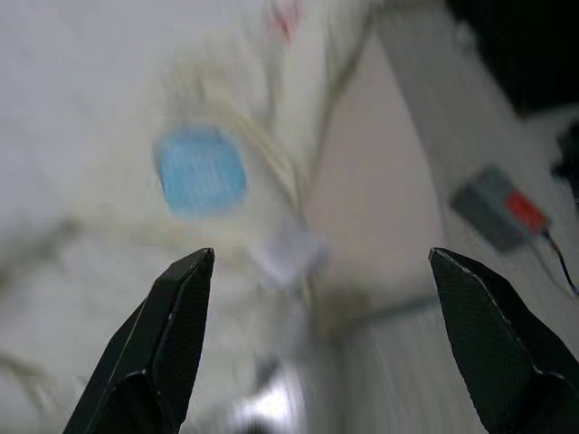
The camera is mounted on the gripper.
> The red label at <523, 210> — how long is it (cm)? Number only.
9.5
